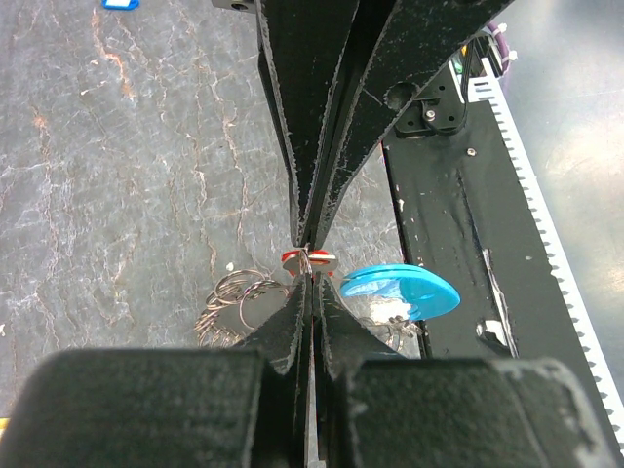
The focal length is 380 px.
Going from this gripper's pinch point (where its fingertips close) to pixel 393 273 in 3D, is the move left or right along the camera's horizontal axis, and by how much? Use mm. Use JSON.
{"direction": "right", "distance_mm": 32}

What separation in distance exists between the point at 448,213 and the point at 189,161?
255 millimetres

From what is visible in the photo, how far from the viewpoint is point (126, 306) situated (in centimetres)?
32.6

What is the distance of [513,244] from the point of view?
322 mm

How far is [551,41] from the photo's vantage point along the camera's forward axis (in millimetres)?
416

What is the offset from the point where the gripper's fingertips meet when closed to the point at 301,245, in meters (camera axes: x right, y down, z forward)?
(-0.005, -0.015, 0.003)

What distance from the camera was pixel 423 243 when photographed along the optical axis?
0.330 meters

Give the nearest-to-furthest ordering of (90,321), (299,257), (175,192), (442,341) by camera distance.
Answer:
(299,257), (442,341), (90,321), (175,192)

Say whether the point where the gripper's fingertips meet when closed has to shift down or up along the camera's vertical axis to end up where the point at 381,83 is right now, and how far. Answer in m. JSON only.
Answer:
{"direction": "up", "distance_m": 0.056}

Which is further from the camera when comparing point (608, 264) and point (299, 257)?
point (608, 264)

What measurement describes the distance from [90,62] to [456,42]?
0.505 m

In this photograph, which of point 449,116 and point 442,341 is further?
point 449,116

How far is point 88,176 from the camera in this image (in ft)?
1.259

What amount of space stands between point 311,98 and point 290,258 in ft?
0.245

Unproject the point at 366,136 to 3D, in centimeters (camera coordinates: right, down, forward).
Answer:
(1.4, -2.8, 11.1)

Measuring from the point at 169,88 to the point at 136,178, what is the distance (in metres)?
0.120

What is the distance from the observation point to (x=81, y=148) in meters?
0.400

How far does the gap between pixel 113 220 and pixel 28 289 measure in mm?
92

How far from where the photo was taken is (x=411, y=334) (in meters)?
0.290

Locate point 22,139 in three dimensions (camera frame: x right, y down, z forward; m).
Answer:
(-0.319, -0.103, 0.409)

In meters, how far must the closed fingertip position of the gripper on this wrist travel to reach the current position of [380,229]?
0.200

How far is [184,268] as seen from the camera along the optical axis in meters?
0.336

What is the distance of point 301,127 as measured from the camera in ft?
0.350

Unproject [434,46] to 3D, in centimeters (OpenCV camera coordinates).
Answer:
(2.6, -4.2, 8.4)

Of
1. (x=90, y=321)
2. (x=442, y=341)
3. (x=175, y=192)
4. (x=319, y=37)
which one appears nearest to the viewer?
(x=319, y=37)

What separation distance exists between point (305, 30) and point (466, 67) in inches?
14.75
